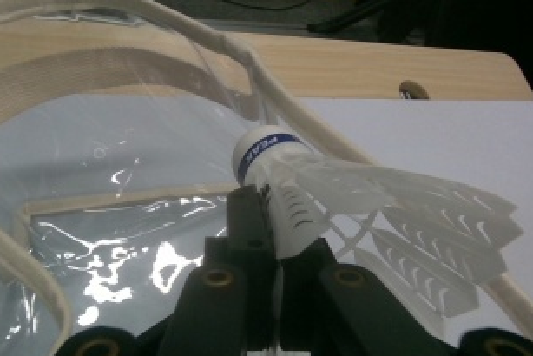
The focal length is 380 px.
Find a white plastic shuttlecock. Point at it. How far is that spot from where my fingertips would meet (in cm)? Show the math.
Where the fingertips would meet: pixel (258, 216), depth ≈ 11.2 cm
White plastic shuttlecock: pixel (422, 228), depth ≈ 11.2 cm
Ahead = object depth - fingertip depth = 11.2 - 11.2 = 0.0 cm
Right of the fingertips ≈ 4.9 cm
Down from the fingertips ≈ 0.4 cm
Total distance = √(ahead² + right² + down²) = √(0.0² + 4.9² + 0.4²) = 4.9 cm
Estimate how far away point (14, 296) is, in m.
0.255
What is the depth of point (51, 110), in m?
0.312
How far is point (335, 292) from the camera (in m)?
0.067
